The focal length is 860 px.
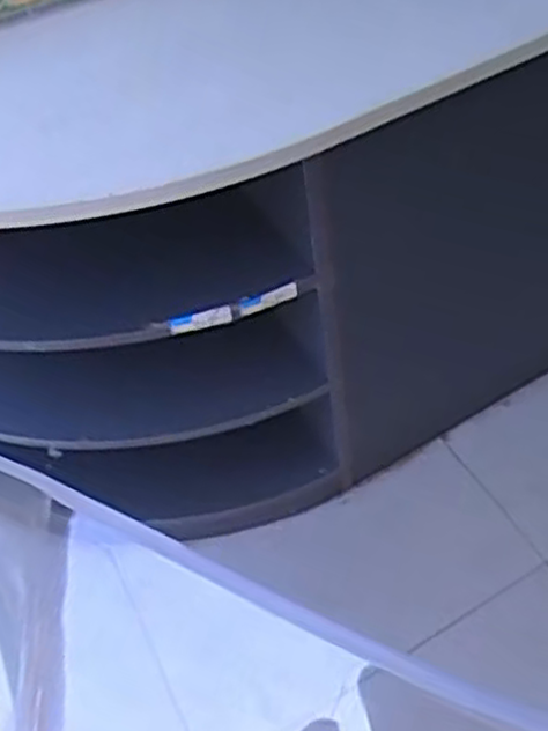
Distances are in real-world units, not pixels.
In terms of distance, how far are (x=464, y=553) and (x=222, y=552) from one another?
40.9 cm

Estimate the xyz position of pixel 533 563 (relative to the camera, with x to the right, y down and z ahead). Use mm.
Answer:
(435, 328, 1477)

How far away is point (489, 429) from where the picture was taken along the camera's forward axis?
1.645 metres

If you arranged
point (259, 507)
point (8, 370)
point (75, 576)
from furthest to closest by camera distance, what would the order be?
point (259, 507) → point (8, 370) → point (75, 576)

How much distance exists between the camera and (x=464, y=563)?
1487mm

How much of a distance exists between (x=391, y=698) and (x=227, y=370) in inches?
20.37

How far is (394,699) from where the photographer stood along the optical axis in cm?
125.4

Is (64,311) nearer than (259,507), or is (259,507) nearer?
(64,311)

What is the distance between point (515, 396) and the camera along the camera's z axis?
1710 millimetres

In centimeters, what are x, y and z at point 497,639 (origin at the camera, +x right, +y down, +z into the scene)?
(35.7, 43.0, 141.8)

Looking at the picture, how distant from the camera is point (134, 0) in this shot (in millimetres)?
1217

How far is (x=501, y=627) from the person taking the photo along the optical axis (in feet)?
4.683

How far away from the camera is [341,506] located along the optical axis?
155.7cm

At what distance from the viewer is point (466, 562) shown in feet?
4.878

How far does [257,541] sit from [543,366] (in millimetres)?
698

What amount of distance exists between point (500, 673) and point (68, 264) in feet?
2.995

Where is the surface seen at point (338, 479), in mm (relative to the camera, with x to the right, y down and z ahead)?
(114, 198, 1552)

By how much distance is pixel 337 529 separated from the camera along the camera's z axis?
1.527 metres

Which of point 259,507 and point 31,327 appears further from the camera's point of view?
point 259,507

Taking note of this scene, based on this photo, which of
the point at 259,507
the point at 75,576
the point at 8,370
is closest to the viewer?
the point at 75,576

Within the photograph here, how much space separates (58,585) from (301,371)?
1.706 ft

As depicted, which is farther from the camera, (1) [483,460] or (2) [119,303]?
(1) [483,460]

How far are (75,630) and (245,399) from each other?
0.408m
